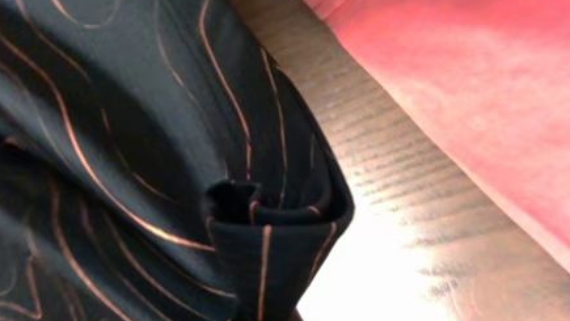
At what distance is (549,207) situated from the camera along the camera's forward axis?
178 millimetres

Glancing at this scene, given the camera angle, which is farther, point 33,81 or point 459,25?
point 33,81

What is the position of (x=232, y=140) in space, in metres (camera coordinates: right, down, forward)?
(-0.023, -0.008, 0.184)

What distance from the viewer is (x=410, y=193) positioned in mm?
187

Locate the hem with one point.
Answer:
(254, 223)

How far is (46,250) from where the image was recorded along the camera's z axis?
21.0cm

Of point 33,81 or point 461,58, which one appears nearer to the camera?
point 461,58

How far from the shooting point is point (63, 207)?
0.210m

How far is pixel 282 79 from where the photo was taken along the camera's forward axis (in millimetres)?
182

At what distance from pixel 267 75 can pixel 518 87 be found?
9.8 cm

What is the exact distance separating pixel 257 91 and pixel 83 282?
0.134 meters

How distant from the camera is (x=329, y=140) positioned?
7.37 inches

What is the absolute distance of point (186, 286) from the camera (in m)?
0.206

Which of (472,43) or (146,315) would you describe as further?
(146,315)

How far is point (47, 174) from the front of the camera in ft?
0.690

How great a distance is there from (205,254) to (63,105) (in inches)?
3.79

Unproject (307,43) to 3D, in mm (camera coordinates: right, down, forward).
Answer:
(9, -48, 179)

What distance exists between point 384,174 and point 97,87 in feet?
0.446
